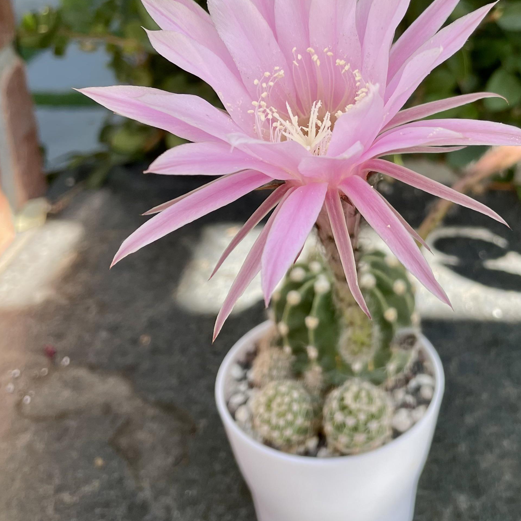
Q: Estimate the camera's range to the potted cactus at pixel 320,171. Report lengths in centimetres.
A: 26.2 centimetres
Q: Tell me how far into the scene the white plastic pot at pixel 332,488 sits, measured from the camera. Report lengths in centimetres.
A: 34.3 centimetres
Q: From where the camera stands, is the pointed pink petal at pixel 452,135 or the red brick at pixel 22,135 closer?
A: The pointed pink petal
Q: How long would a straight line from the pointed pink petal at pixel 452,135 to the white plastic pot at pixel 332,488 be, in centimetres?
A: 14.9 centimetres
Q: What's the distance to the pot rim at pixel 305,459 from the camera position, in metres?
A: 0.335 metres
